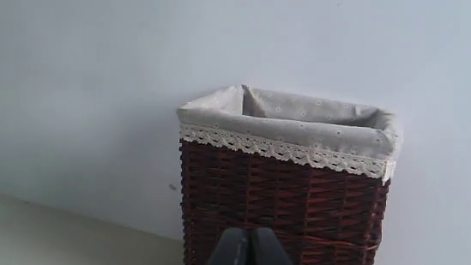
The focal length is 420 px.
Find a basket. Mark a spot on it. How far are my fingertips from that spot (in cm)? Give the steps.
Where the fingertips would meet: pixel (251, 260), depth ≈ 12.0 cm
Basket: pixel (250, 177), depth ≈ 59.1 cm
Ahead = object depth - fingertip depth = 59.1 - 12.0 = 47.1 cm
Right of the fingertips ≈ 0.5 cm
Down from the fingertips ≈ 1.7 cm
Total distance = √(ahead² + right² + down²) = √(47.1² + 0.5² + 1.7²) = 47.1 cm
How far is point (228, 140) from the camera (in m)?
0.587
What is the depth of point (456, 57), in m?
0.682
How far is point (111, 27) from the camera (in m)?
0.875
